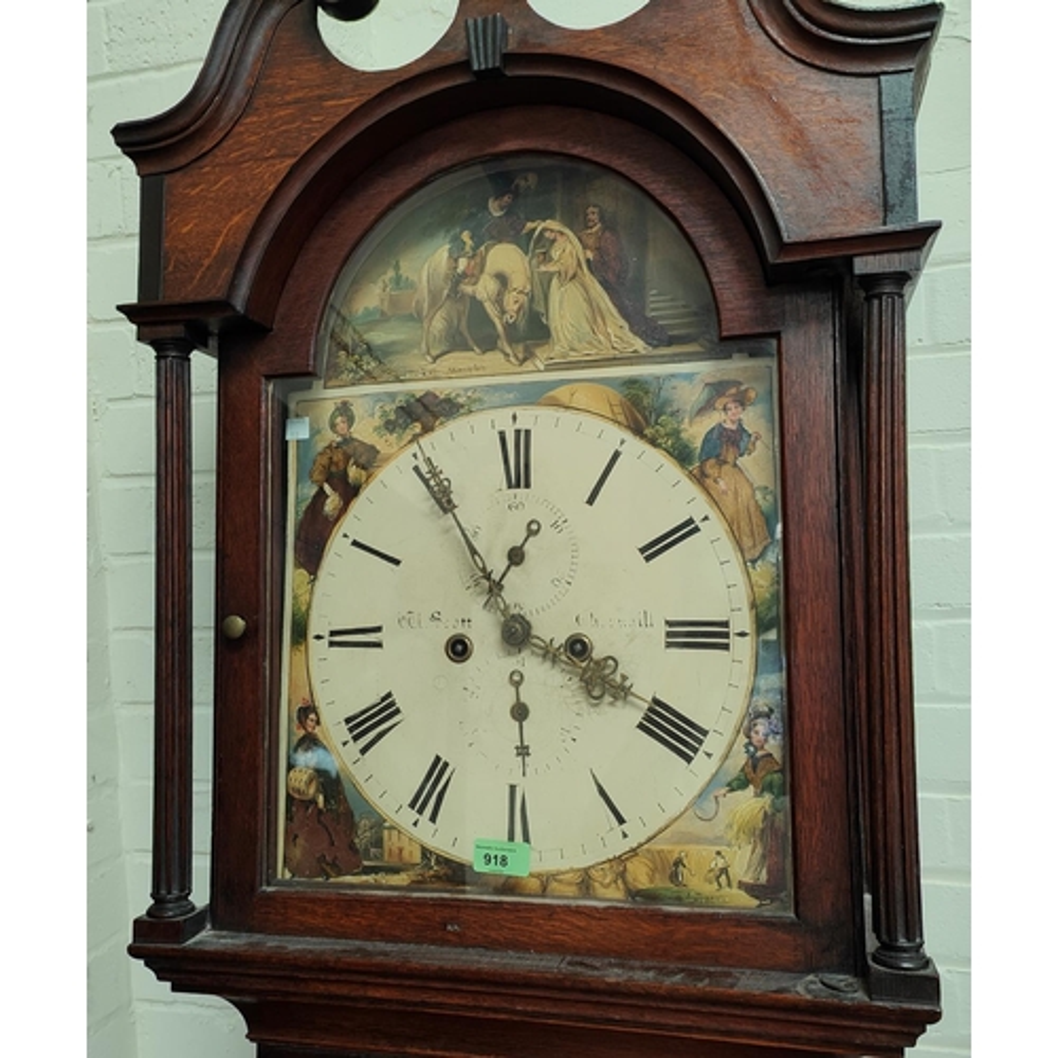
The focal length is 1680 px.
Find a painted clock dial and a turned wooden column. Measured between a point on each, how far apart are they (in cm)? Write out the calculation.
Painted clock dial: pixel (532, 640), depth ≈ 118.1 cm
Turned wooden column: pixel (887, 623), depth ≈ 108.3 cm
Offset in the image plane ≈ 23.0 cm
Depth offset = 118.1 − 108.3 = 9.8 cm
Distance = √(offset in the image plane² + depth offset²) = √(23.0² + 9.8²) = 25.0 cm
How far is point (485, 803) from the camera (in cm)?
117.9
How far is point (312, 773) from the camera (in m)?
1.22
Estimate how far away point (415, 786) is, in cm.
119.5
